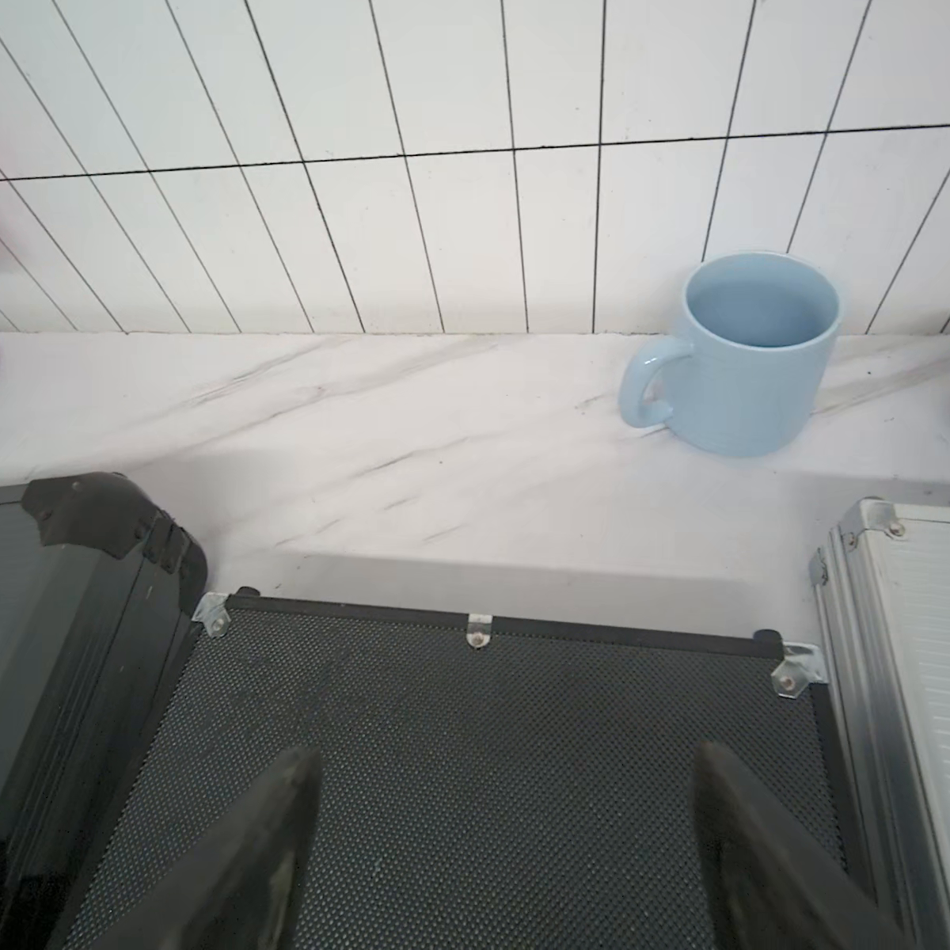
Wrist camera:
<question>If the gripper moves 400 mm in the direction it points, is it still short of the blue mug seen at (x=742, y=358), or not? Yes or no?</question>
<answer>No</answer>
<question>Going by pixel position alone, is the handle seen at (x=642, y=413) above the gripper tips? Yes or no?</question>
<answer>Yes</answer>
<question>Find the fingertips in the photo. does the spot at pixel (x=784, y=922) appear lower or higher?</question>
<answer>Lower</answer>
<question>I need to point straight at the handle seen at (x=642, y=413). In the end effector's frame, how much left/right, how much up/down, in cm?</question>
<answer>Right by 8.9 cm, down by 3.9 cm</answer>
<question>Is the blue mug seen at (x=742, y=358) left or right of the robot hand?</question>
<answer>Right</answer>
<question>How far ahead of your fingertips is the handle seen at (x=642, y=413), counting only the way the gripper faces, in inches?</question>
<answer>10.8 in</answer>
